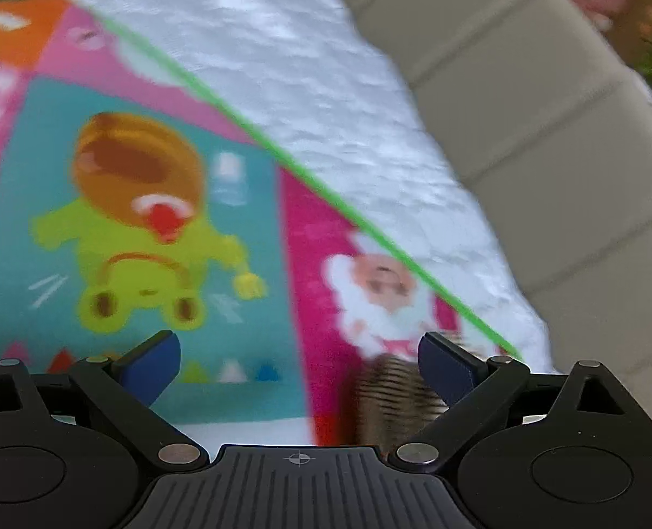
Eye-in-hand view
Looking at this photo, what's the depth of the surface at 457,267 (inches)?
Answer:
17.5 inches
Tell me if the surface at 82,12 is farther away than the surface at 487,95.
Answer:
No
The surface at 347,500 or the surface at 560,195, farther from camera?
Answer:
The surface at 560,195
